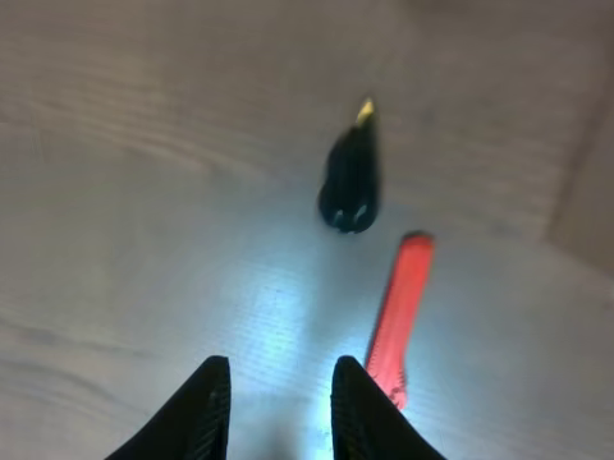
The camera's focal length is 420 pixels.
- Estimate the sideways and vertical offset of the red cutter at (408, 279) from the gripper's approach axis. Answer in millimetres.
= right: 101 and down: 104
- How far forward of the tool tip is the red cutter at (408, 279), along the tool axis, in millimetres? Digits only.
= 203
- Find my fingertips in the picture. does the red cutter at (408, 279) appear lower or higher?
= higher
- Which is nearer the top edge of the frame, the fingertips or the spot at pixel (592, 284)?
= the spot at pixel (592, 284)
